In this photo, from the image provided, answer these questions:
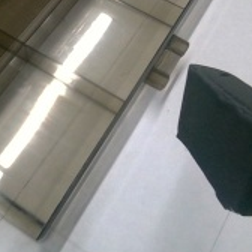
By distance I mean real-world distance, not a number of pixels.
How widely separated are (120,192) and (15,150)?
0.195ft

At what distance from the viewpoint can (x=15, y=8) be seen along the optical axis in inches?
7.12

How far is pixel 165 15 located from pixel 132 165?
0.10 m

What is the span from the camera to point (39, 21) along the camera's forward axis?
0.20 meters

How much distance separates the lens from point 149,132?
18.5cm

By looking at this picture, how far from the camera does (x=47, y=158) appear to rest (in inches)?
6.68

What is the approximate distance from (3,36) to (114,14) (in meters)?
0.07

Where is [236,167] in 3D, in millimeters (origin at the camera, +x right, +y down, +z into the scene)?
(27, 11, 91)

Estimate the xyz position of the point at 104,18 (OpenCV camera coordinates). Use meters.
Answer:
(-0.015, -0.069, 0.210)

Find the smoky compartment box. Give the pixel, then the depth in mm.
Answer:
(45, 51), 194 mm

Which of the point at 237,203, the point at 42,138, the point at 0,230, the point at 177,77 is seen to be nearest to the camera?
the point at 237,203

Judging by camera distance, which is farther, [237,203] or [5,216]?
[5,216]

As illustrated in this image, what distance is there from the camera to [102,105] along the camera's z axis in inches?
7.35

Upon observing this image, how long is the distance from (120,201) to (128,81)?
0.07 m

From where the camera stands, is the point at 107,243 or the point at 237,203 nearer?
the point at 237,203

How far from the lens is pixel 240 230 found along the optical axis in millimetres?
173

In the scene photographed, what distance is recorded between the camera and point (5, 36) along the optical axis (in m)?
0.18

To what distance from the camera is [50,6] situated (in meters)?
0.21
